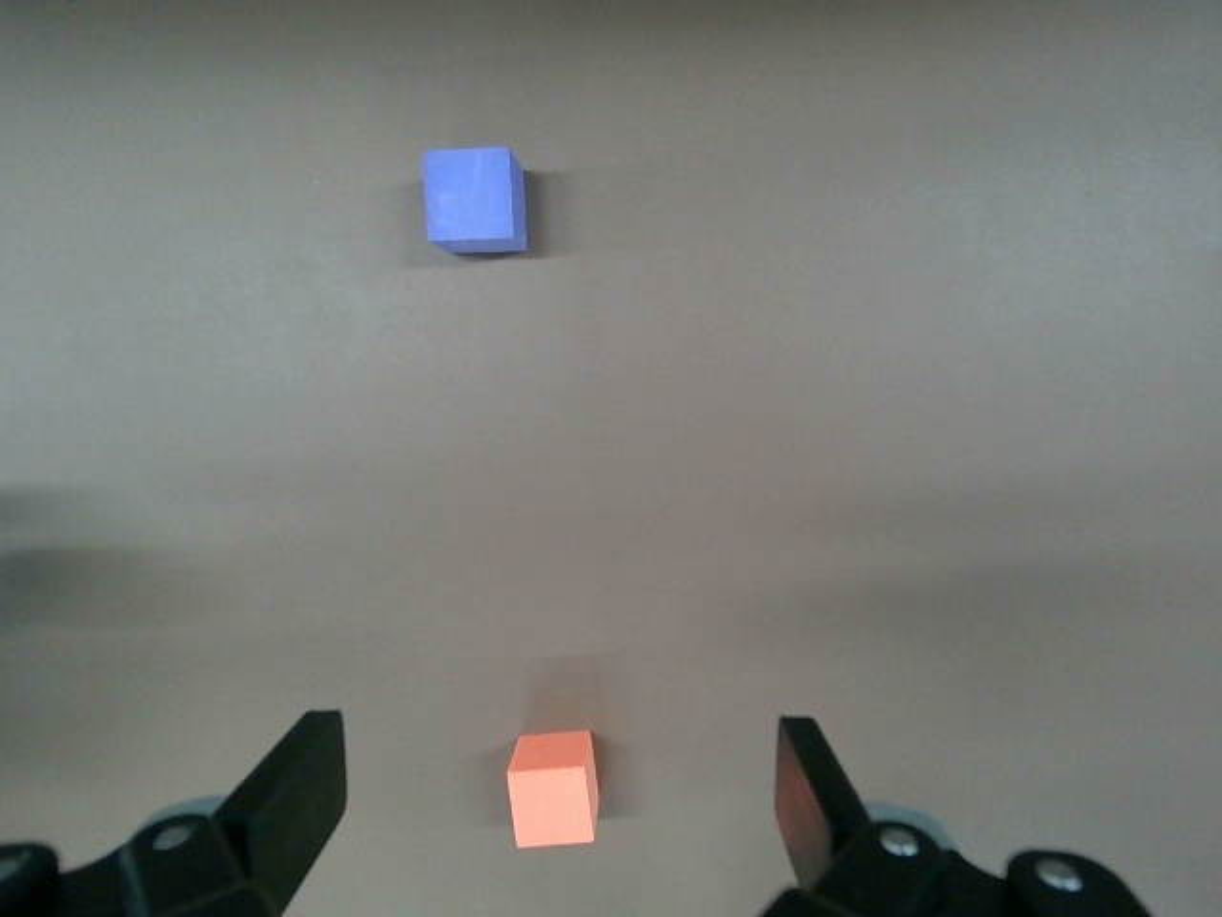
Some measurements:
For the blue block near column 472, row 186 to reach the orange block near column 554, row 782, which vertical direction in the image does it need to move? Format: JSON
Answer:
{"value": "down"}
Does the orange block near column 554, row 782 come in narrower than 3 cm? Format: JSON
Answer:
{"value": false}
